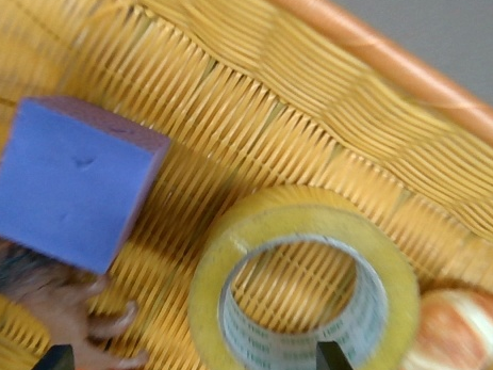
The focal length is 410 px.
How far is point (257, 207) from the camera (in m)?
0.20
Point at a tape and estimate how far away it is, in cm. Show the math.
Position in the image: (267, 367)
Edges: (199, 262), (411, 341)
Size in the image = sqrt((411 - 199)^2 + (341 - 262)^2) = 226 px
Actual size ≈ 11.2 cm
Distance from the camera = focal length * actual size / size in the image = 410 * 11.2 / 226 = 20.3 cm
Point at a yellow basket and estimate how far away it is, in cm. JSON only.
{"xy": [190, 37], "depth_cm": 21.7}
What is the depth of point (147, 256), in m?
0.25
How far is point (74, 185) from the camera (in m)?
0.18
